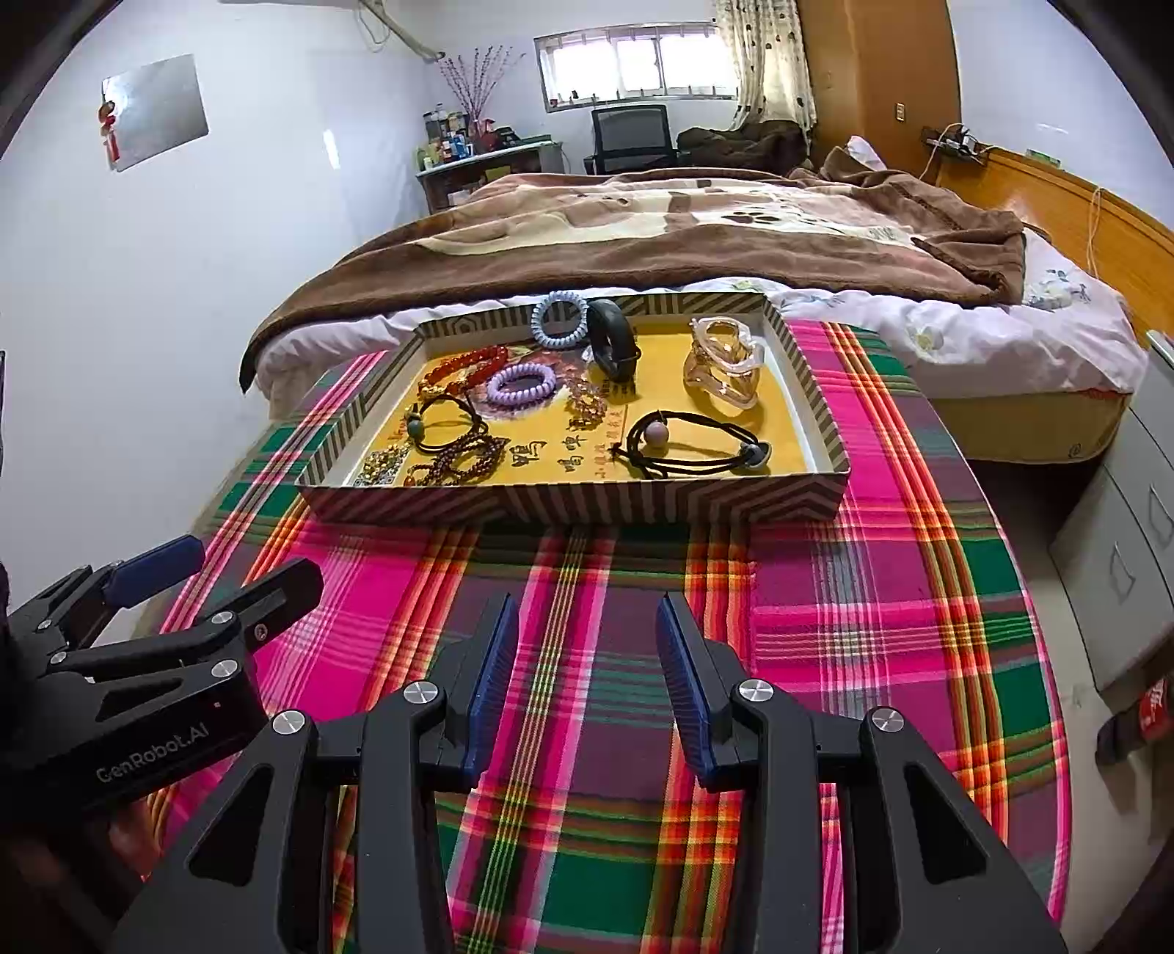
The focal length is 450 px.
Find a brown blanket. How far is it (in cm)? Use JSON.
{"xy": [845, 227], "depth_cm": 82.0}
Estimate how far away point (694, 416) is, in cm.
25.7
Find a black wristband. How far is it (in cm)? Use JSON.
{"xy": [609, 332], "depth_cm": 29.1}
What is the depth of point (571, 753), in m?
0.156
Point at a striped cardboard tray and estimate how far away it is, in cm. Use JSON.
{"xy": [808, 494], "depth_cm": 20.0}
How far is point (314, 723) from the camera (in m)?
0.065
